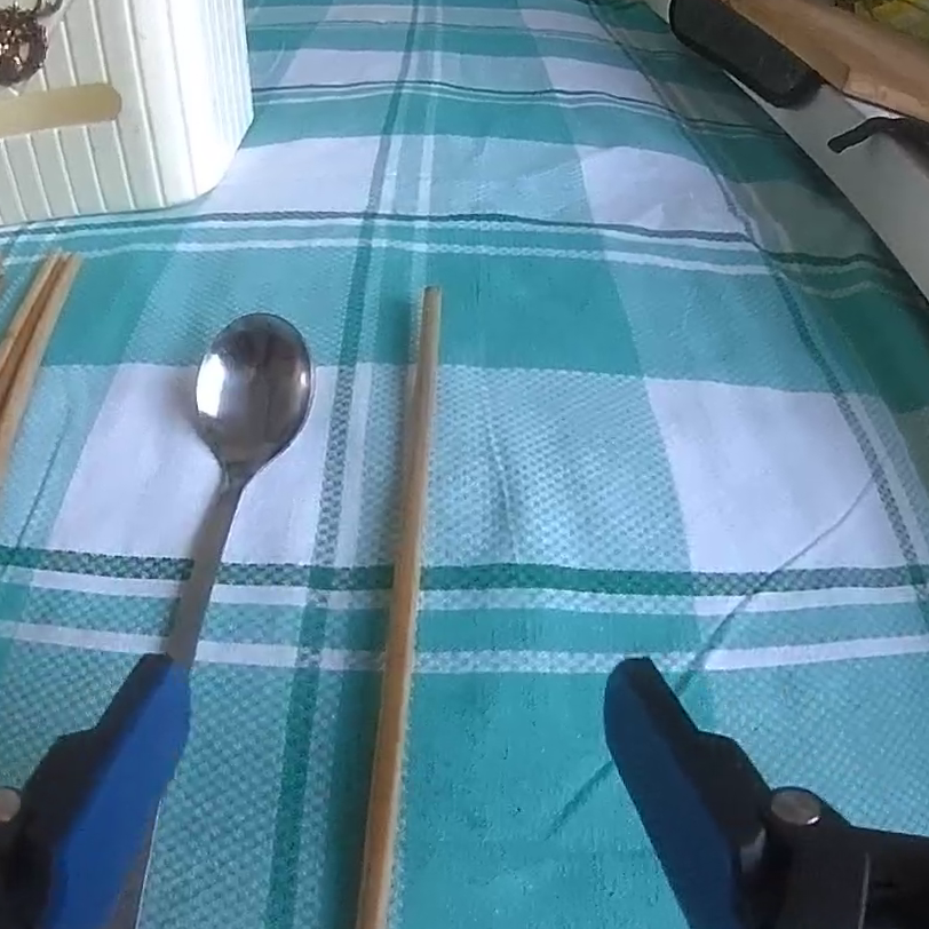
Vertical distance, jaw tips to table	28 millimetres
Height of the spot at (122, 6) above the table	99 millimetres
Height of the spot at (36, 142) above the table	42 millimetres
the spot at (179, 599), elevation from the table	0 millimetres
